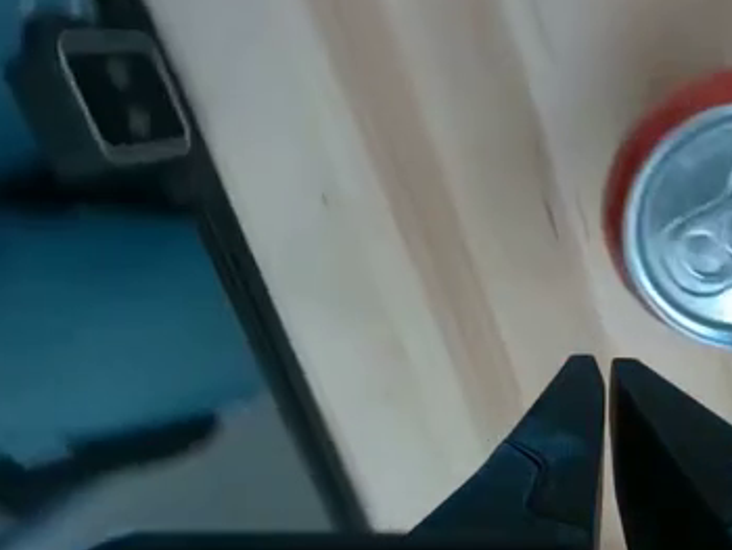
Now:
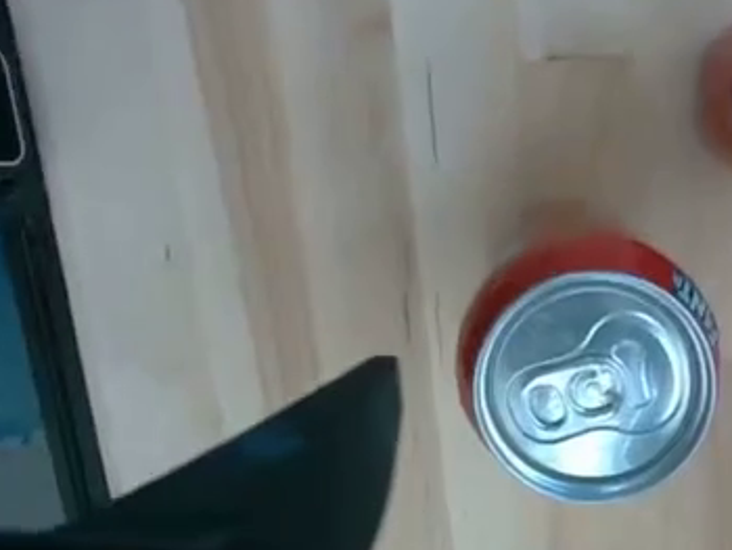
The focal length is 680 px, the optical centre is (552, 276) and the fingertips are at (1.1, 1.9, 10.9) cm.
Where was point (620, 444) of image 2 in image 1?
out of view
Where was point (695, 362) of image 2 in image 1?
out of view
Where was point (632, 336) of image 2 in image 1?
out of view
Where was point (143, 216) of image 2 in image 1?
[297, 171]
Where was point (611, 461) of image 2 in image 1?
out of view
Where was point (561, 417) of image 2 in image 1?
[720, 265]
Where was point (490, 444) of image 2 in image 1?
[650, 303]
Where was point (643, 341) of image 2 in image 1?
out of view
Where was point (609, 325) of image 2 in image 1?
out of view
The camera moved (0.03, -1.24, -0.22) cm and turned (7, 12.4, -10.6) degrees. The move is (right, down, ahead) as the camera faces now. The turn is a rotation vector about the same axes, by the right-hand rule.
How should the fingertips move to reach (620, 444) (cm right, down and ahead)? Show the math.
Match in image 1: out of view, so can't triangulate
Estimated depth ≈ 15.7 cm
Right of the camera = (x - centre x) × depth / focal length = (620 - 552) × 15.7 / 680 = 1.6 cm
Down from the camera = (y - centre y) × depth / focal length = (444 - 276) × 15.7 / 680 = 3.9 cm
From the fingertips = (right, down, depth) - fingertips = (1.6, 3.9, 15.7) - (1.1, 1.9, 10.9) = (0.5, 2.0, 4.8) cm
Between the fingers? no
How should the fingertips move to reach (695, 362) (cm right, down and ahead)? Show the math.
Match in image 1: out of view, so can't triangulate
Estimated depth ≈ 15.5 cm
Right of the camera = (x - centre x) × depth / focal length = (695 - 552) × 15.5 / 680 = 3.3 cm
Down from the camera = (y - centre y) × depth / focal length = (362 - 276) × 15.5 / 680 = 2.0 cm
From the fingertips = (right, down, depth) - fingertips = (3.3, 2.0, 15.5) - (1.1, 1.9, 10.9) = (2.2, 0.1, 4.6) cm
Between the fingers? no
